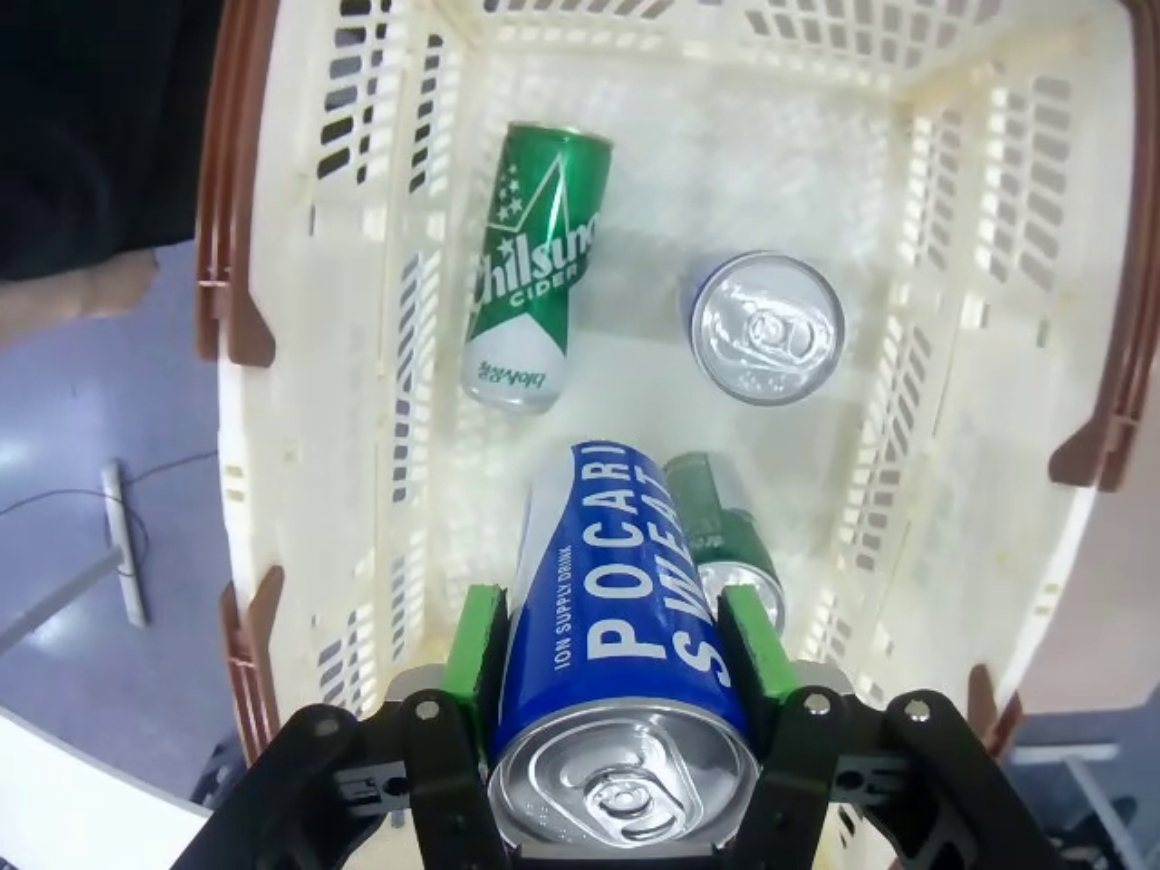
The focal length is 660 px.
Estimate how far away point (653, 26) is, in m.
0.26
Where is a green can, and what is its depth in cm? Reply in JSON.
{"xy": [553, 167], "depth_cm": 27.1}
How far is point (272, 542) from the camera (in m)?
0.19
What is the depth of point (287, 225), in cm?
16.9
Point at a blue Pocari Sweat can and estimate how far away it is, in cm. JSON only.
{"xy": [622, 753], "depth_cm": 10.2}
